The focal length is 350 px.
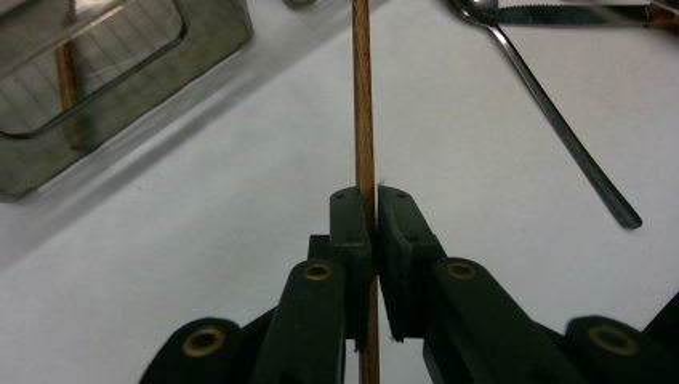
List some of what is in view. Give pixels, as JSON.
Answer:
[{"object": "chopstick", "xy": [364, 104]}]

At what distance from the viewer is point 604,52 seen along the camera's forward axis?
0.204 meters

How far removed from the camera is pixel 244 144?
0.591 ft

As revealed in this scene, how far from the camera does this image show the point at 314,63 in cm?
19.3

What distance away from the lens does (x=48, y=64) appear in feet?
0.408

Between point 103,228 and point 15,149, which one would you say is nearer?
point 15,149

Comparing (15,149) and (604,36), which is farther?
(604,36)

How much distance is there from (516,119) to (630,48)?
0.089 m

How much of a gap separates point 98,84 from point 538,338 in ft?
0.570

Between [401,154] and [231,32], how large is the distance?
0.107m

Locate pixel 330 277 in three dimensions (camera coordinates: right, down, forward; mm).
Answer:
(-2, 16, 66)

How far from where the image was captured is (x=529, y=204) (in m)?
0.179

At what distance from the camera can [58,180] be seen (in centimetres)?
17.0

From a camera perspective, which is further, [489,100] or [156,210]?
[489,100]

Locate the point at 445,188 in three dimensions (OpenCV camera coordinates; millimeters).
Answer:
(55, -2, 179)

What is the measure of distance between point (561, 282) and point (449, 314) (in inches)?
5.62

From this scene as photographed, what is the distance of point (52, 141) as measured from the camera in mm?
150

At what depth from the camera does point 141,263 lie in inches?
6.42
